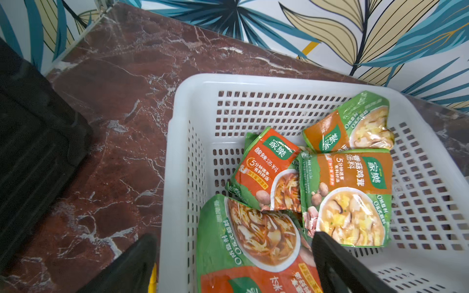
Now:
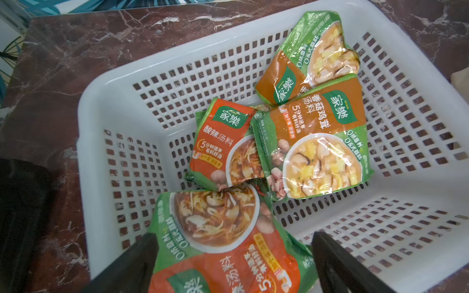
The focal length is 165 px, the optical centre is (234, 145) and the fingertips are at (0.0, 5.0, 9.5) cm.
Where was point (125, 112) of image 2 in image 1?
[202, 110]
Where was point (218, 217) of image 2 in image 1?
[261, 235]
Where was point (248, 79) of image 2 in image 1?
[294, 122]
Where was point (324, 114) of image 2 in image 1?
[362, 173]
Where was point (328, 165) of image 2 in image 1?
[357, 220]
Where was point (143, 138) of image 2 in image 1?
[201, 137]
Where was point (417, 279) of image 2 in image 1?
out of view
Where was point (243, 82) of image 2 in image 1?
[290, 122]
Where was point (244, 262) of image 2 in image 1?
[292, 287]
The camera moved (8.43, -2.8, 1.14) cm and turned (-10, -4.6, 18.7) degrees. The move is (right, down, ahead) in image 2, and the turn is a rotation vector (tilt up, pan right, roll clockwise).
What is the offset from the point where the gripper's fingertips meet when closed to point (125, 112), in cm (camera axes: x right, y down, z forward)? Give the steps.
Match in image 1: (202, 110)
Lens distortion: small
Without the rotation = (202, 110) rotated by (10, 4.6, -18.7) degrees = (200, 90)
Parallax in x = 200 - 125 = 75 px
Pixels from centre = 200 - 234 = -34 px
Depth = (focal length * move right - pixels from centre * move ahead) / parallax = (165 * 8.43 - (-34) * 1.14) / 75 = (1390.95 - (-38.76)) / 75 = 1429.71 / 75 = 19.1 cm
Right of the camera = (x - centre x) * depth / focal length = (125 - 234) * 19.1 / 165 = -12.6 cm
Down from the camera = (y - centre y) * depth / focal length = (112 - 145) * 19.1 / 165 = -3.8 cm
Offset = (right, down, depth) - fingertips = (-12.6, -3.8, 19.1) - (0.0, 5.0, 9.5) = (-12.6, -8.8, 9.6) cm
Between the fingers? no
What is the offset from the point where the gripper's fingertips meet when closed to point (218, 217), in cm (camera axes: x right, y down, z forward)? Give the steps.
Match in image 1: (261, 235)
Lens distortion: small
Without the rotation = (261, 235) rotated by (10, 4.6, -18.7) degrees = (294, 188)
Parallax in x = 294 - 218 = 76 px
Pixels from centre = 294 - 234 = 60 px
Depth = (focal length * move right - pixels from centre * move ahead) / parallax = (165 * 8.43 - 60 * 1.14) / 76 = (1390.95 - 68.4) / 76 = 1322.55 / 76 = 17.4 cm
Right of the camera ≈ -1.6 cm
Down from the camera ≈ 7.1 cm
Offset = (right, down, depth) - fingertips = (-1.6, 7.1, 17.4) - (0.0, 5.0, 9.5) = (-1.6, 2.1, 7.9) cm
Between the fingers? no
